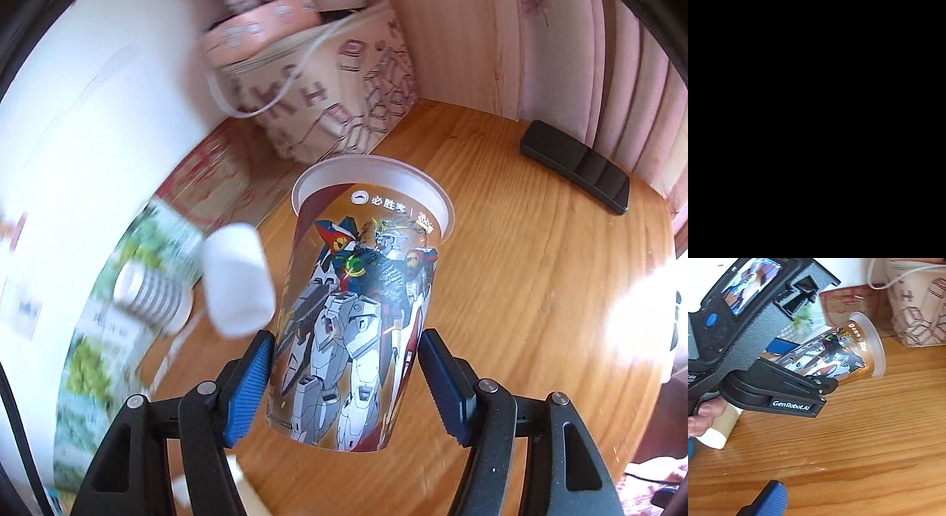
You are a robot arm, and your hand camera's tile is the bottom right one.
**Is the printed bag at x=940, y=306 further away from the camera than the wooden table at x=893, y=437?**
Yes.

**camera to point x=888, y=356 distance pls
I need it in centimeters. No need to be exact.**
It's roughly 38 cm from the lens.

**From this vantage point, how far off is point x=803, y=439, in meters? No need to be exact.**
Roughly 0.29 m from the viewpoint.

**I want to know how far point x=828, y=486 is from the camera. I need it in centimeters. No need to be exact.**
23 cm, roughly.

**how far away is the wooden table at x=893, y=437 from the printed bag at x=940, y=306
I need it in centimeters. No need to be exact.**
Close to 25 cm.

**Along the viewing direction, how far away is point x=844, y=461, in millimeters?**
Looks like 244 mm.

